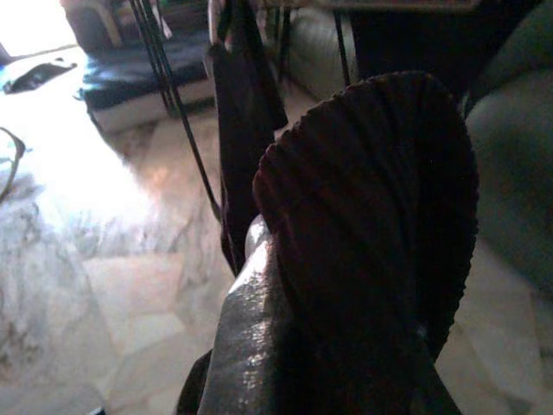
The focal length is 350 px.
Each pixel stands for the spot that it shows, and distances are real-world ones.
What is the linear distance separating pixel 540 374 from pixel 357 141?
102.2 centimetres

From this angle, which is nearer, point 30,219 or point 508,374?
point 508,374

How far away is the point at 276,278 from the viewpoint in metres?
0.06

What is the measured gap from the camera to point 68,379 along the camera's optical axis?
827mm

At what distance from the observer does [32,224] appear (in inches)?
48.08

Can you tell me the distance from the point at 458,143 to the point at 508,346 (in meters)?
0.97

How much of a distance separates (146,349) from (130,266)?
286mm

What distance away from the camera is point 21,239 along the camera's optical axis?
116.7cm

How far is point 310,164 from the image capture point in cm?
6.4

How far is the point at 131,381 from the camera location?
813 millimetres

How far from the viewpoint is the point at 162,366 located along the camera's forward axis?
0.83 meters

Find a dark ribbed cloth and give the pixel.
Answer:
(380,233)

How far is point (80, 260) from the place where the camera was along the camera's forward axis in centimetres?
108.6

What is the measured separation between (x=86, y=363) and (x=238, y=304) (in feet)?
3.21

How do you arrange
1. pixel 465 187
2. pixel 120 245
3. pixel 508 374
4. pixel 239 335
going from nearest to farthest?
pixel 239 335 → pixel 465 187 → pixel 508 374 → pixel 120 245

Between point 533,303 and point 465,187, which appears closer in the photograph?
point 465,187

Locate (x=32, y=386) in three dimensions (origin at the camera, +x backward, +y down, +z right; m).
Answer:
(-0.821, 0.420, -0.579)

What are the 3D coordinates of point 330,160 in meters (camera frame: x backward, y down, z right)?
(-0.064, -0.008, 0.009)
